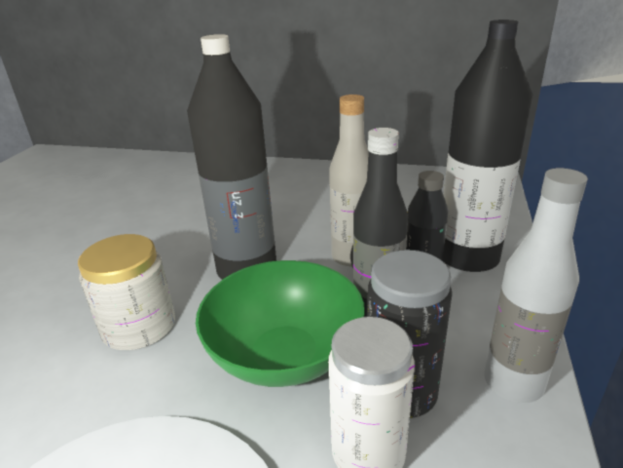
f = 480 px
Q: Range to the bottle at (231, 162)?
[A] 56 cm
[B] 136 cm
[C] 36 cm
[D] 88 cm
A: [A] 56 cm
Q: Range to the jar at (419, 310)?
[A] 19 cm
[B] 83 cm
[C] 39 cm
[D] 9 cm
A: [C] 39 cm
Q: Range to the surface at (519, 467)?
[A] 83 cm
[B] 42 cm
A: [B] 42 cm
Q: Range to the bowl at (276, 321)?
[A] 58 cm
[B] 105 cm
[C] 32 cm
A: [A] 58 cm
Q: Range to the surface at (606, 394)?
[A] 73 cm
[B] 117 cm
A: [B] 117 cm
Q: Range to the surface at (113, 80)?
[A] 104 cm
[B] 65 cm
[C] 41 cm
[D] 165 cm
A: [A] 104 cm
